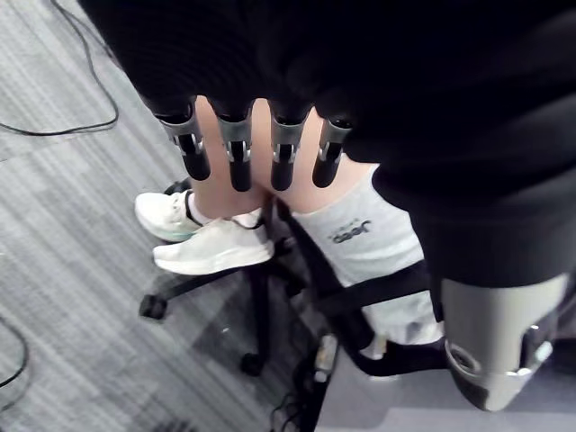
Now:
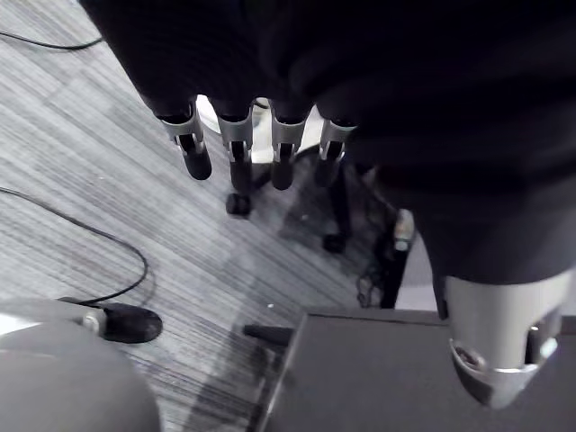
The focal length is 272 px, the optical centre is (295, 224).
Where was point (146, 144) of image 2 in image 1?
[70, 228]
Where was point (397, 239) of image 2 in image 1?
[317, 369]
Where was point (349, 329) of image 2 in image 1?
out of view
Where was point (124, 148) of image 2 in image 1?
[44, 228]
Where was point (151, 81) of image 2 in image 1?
on the gripper
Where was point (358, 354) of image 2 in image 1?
out of view
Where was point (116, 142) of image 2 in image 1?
[37, 221]
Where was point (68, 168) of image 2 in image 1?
out of view
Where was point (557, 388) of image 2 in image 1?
out of view
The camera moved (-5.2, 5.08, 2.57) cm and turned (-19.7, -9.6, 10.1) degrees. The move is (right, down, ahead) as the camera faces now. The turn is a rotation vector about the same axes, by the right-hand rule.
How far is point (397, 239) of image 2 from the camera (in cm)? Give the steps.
Match in image 1: (317, 369)
Lens distortion: small
Without the rotation = (317, 369) rotated by (19.7, 9.6, -10.1) degrees = (375, 258)
Parallax in x = 375 - 397 = -22 px
Pixels from centre = 375 - 295 = 80 px
Depth = (focal length × move right - pixels from centre × move ahead) / parallax = (272 × (-5.2) - 80 × 2.57) / (-22) = (-1414.4 - 205.6) / (-22) = -1620 / (-22) = 73.6 cm
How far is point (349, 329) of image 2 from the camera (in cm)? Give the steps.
Match in image 1: out of view, so can't triangulate
Estimated depth ≈ 36.3 cm
